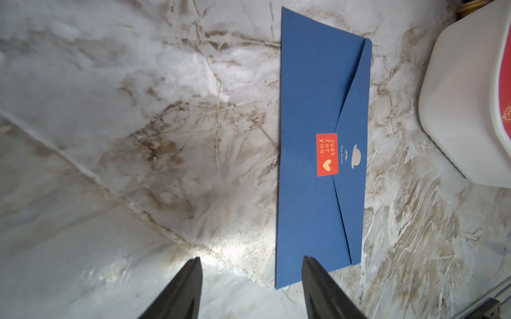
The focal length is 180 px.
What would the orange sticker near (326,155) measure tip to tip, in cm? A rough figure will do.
4 cm.

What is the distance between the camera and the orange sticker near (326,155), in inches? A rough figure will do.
7 in.

